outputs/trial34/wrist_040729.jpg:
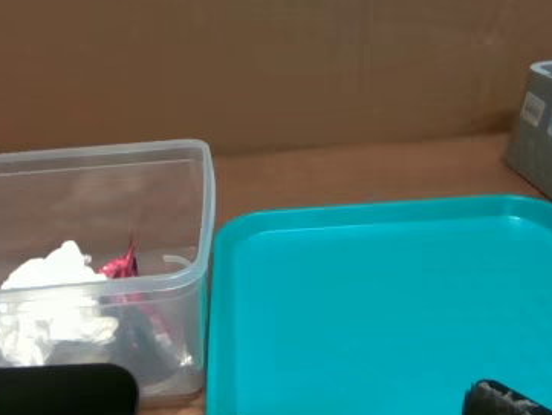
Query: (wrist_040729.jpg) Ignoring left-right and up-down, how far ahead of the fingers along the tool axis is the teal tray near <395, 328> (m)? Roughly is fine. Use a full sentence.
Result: The axial distance from the jaws to the teal tray near <395, 328> is 0.20 m.
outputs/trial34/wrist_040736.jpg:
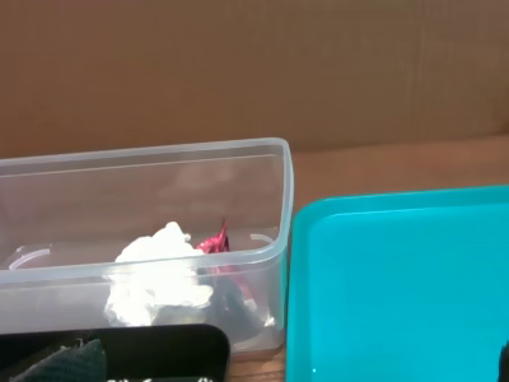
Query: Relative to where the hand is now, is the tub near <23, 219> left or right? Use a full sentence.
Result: The tub near <23, 219> lies to the gripper's left.
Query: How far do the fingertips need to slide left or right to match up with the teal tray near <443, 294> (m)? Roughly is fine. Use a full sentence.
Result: Lining my fingers up with the teal tray near <443, 294> takes a sideways move of 0.11 m to the right.
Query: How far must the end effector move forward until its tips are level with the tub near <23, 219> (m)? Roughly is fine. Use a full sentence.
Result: The approach-axis offset between the TCP and the tub near <23, 219> is 0.31 m.
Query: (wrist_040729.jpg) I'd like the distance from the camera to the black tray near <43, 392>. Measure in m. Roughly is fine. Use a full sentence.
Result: Along the camera's viewing axis, the black tray near <43, 392> is 0.27 m out.
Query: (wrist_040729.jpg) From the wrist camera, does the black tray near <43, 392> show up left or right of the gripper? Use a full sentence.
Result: Horizontally, the black tray near <43, 392> is offset from the gripper to the left.
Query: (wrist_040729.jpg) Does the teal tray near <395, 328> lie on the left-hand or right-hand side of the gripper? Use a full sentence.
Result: Aligning the TCP with the teal tray near <395, 328> requires a shift to the right.
